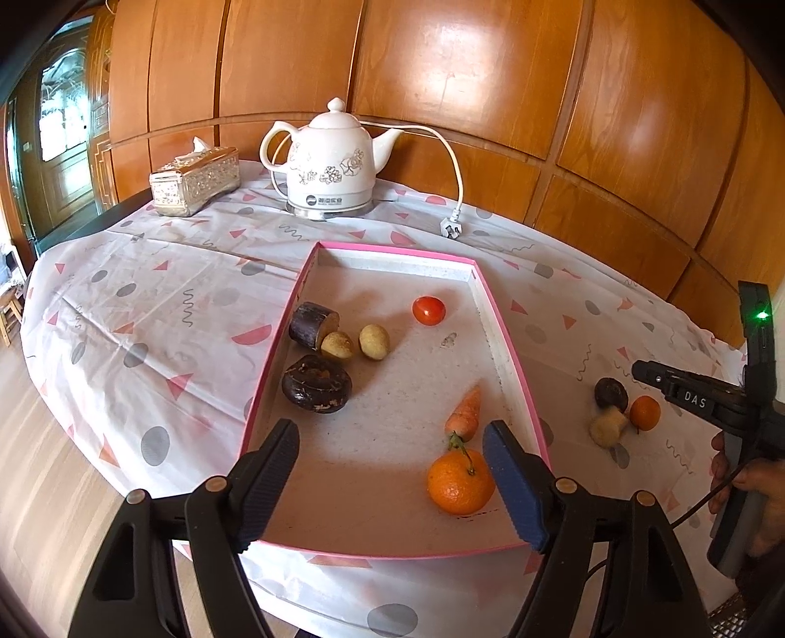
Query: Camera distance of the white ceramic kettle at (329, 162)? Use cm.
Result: 38.1 centimeters.
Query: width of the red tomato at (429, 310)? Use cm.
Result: 3.2 centimeters.
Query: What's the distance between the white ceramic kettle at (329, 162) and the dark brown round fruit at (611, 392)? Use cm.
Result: 46.6 centimeters.
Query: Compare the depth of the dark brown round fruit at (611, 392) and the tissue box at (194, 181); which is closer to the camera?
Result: The dark brown round fruit.
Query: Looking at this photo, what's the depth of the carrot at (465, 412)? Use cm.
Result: 20.0 centimeters.
